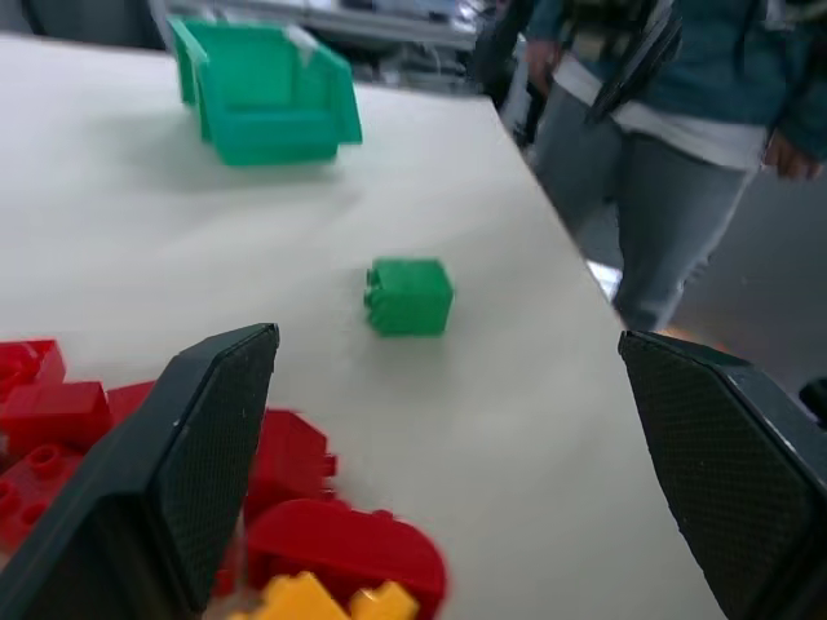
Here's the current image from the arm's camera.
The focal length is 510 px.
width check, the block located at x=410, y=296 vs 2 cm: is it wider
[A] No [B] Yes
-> [B] Yes
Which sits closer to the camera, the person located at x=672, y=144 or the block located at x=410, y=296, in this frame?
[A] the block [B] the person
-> [A] the block
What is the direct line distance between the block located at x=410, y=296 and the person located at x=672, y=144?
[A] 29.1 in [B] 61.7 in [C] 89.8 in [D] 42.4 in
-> [A] 29.1 in
